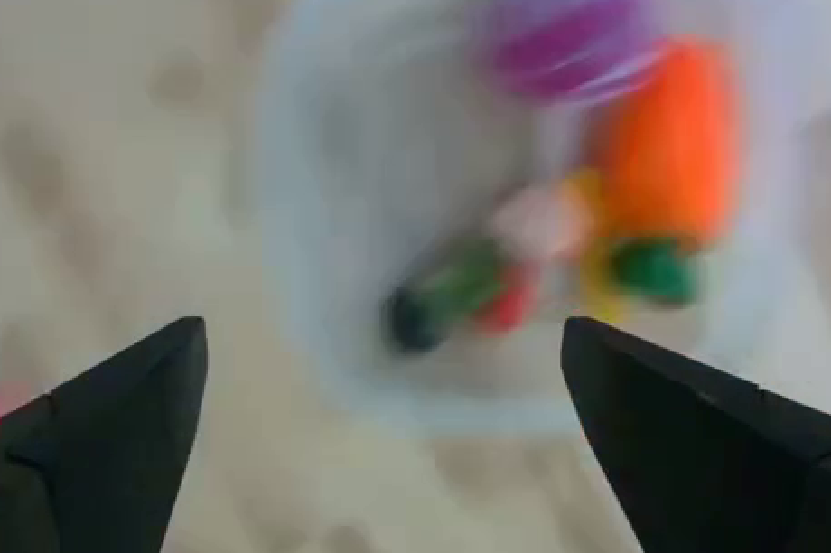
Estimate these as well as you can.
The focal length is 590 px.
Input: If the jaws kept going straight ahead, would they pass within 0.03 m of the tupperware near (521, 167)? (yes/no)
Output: no
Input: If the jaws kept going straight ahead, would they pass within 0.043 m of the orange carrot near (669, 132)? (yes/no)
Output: no
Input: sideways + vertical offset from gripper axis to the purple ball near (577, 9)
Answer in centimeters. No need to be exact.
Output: The in-plane displacement from the gripper axis to the purple ball near (577, 9) amounts to 7 cm right and 6 cm up.
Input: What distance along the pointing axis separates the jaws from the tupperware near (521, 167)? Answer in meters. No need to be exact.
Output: 0.13 m in the pointing direction.
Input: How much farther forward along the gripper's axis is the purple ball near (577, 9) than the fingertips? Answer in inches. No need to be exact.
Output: 5 in or so.
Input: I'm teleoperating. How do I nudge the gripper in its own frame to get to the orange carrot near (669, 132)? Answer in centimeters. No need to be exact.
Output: It's 10 cm right, 2 cm up and 10 cm forward.
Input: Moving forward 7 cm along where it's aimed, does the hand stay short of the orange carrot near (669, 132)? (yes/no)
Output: yes
